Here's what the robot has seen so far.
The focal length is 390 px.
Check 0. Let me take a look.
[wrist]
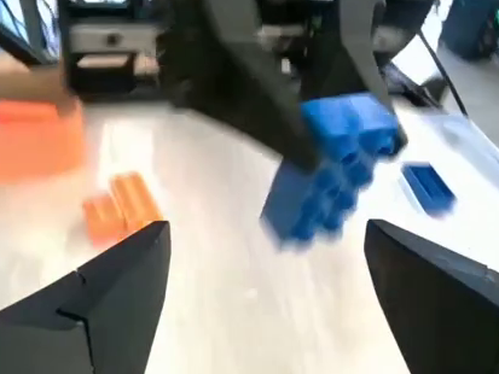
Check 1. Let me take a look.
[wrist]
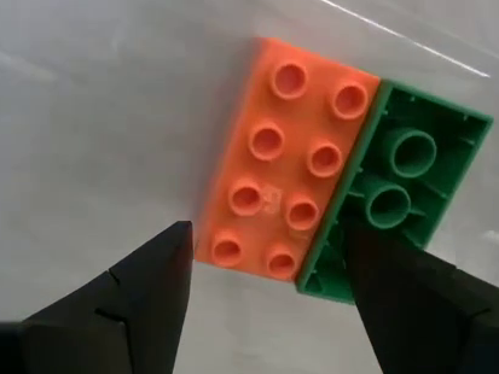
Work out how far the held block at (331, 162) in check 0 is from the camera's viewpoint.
136 mm
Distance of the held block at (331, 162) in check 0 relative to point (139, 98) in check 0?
459 mm
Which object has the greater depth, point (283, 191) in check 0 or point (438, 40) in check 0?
Point (438, 40) in check 0
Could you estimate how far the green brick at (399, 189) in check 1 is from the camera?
95 mm
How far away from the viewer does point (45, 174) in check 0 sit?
408 mm
